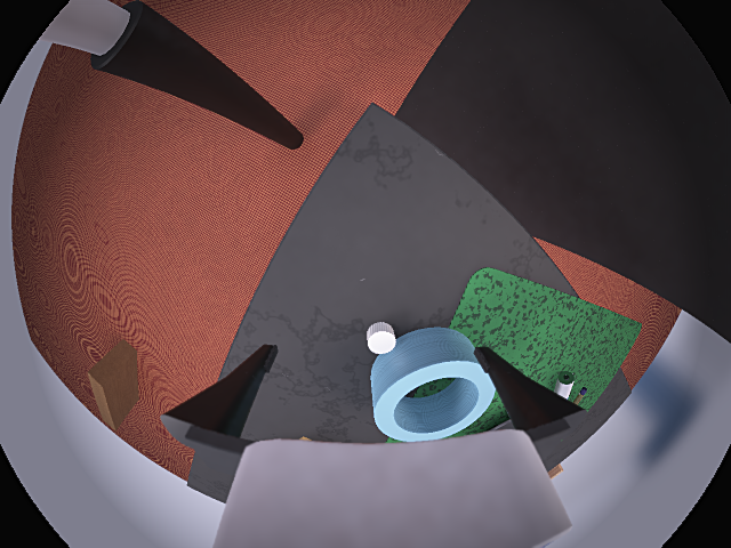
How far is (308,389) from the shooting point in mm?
235

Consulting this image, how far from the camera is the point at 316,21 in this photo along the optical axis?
718 mm

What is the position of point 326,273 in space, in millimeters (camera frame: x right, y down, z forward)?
(-31, 0, 192)

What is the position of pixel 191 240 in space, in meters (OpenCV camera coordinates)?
(-0.884, -0.171, 1.052)

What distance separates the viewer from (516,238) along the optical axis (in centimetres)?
18.8

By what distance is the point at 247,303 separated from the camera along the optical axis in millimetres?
1181

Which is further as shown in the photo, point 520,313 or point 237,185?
point 237,185

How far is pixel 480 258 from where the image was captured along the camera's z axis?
194 mm

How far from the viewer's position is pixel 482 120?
20.23 inches

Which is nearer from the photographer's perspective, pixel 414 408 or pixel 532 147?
pixel 414 408

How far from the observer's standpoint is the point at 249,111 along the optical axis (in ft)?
1.389

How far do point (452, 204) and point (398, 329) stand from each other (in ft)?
0.371

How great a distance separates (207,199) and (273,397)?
110.9 centimetres

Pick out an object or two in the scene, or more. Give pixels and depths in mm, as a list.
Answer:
- battery (564, 384): 235 mm
- cap (380, 338): 198 mm

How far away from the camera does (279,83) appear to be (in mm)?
833

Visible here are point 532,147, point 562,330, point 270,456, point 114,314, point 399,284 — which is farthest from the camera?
point 114,314

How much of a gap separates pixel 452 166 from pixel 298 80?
107.2 cm

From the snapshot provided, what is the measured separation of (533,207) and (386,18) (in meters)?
1.076
